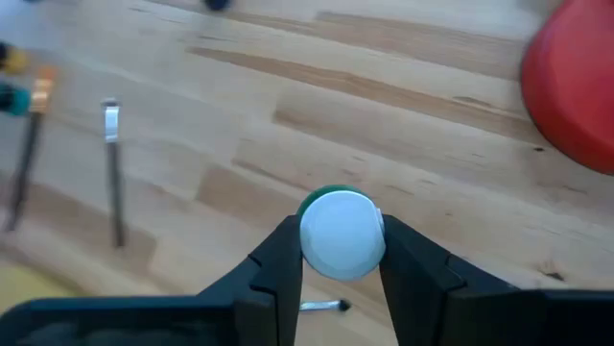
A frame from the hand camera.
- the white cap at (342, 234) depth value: 9.4 centimeters
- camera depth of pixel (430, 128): 25.4 centimeters
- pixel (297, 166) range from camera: 27.3 centimeters
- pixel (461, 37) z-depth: 26.0 centimeters
